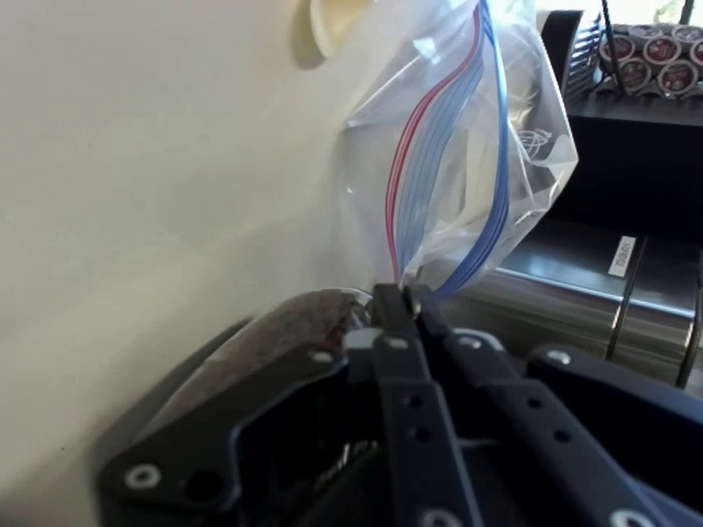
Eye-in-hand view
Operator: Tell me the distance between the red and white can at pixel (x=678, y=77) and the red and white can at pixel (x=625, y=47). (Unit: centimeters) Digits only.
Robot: 9.1
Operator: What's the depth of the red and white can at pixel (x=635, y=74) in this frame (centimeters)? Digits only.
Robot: 84.1
